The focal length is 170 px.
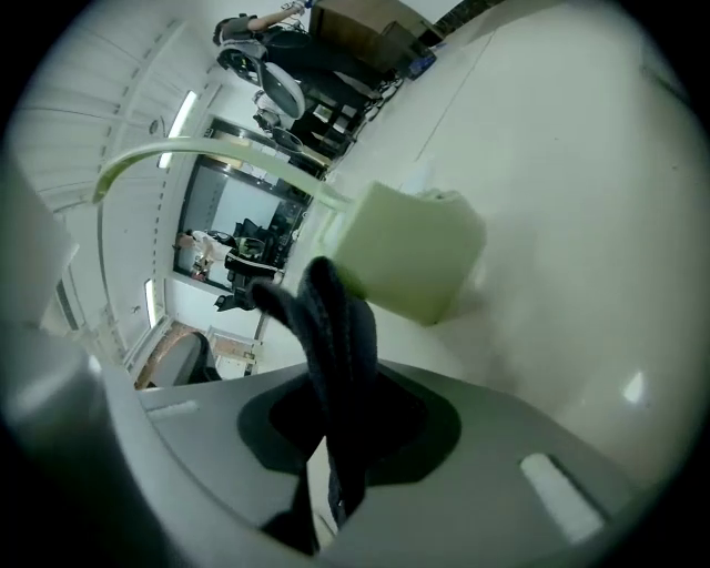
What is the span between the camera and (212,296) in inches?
130.44

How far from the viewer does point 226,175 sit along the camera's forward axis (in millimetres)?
2529

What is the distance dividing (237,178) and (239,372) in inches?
159.27

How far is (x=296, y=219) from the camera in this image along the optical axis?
3376mm

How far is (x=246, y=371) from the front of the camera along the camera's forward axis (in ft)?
10.284

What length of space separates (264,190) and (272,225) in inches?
29.75

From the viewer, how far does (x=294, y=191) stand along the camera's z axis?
3.062m

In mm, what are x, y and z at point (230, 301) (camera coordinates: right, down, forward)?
(-2234, 388, 2567)

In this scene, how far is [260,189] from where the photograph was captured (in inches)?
112.42

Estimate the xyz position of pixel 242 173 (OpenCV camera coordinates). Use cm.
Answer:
(-222.7, -208.0, 260.1)

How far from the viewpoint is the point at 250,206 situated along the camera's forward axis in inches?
116.91

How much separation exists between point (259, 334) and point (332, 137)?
469.3 cm

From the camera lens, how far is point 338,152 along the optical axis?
145.8 cm

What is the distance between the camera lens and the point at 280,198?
305.5 cm

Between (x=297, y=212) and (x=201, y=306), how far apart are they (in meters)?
3.403

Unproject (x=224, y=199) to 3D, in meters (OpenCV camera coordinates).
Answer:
(-2.699, -1.654, 2.740)
